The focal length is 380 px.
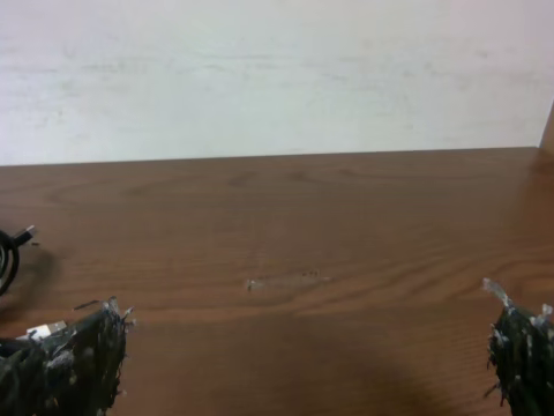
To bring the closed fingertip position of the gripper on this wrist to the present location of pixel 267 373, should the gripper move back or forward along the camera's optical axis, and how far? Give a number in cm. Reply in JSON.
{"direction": "forward", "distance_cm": 18.4}

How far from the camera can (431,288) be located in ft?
1.160

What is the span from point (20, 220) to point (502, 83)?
728mm

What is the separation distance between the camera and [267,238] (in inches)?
16.74

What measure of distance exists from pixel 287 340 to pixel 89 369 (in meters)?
0.236

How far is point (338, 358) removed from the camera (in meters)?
0.288

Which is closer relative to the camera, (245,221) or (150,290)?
(150,290)

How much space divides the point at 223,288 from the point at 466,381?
217 millimetres

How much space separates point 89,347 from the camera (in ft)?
0.282

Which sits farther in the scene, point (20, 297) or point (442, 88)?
point (442, 88)

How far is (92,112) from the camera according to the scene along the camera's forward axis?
0.568 meters

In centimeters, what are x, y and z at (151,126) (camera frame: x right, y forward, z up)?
(-19.1, 58.7, 12.5)

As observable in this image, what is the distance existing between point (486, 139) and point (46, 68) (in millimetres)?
708

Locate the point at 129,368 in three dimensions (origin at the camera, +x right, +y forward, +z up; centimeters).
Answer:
(-10.9, 28.6, -12.0)

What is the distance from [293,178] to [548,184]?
38.8cm

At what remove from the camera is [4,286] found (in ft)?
1.097

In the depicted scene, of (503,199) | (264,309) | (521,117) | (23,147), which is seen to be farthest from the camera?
(521,117)

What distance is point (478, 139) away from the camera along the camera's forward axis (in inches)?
25.45

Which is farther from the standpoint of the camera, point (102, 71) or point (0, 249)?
point (102, 71)

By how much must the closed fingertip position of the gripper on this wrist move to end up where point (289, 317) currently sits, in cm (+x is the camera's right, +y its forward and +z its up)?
(0.6, 23.2, -6.1)

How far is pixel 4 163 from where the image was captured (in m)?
0.597

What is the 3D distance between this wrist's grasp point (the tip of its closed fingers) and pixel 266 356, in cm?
21.3

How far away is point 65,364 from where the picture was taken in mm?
78

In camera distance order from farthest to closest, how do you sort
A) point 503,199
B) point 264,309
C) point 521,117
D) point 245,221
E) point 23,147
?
point 521,117
point 23,147
point 503,199
point 245,221
point 264,309

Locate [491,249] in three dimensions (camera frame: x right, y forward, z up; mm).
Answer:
(241, 405, -46)

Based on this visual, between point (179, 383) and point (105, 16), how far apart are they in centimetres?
47.1

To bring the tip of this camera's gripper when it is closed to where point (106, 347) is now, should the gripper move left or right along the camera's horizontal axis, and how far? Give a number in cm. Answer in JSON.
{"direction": "left", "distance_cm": 4.6}
